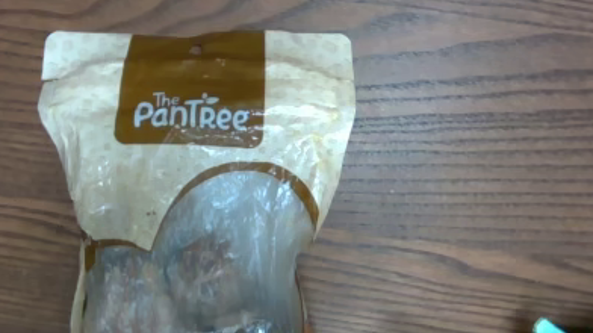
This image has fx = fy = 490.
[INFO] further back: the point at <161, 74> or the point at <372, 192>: the point at <372, 192>
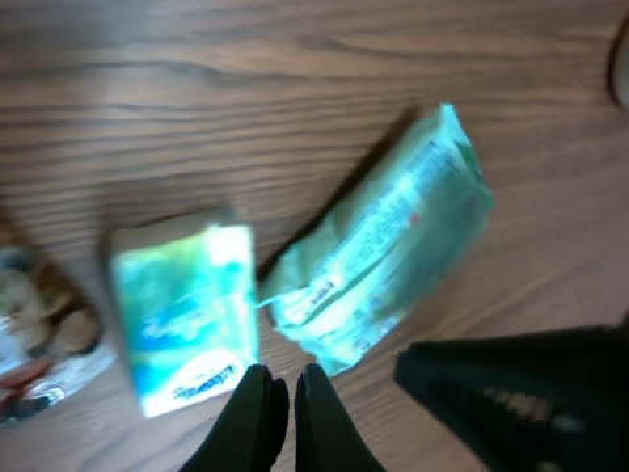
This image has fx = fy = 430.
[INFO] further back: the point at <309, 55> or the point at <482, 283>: the point at <482, 283>
